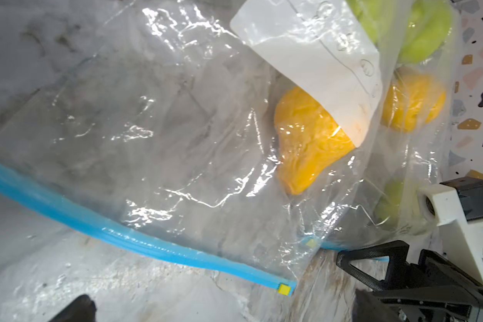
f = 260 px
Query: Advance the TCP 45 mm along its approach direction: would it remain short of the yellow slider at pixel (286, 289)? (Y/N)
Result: Y
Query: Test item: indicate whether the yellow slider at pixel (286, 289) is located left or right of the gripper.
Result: right
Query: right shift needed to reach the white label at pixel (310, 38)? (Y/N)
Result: Y
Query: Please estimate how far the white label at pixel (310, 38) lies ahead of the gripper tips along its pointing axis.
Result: 11.5 cm
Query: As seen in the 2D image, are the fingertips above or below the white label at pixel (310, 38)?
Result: below
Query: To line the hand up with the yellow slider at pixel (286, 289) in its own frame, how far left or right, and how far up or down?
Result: 6.1 cm right, 13.2 cm down
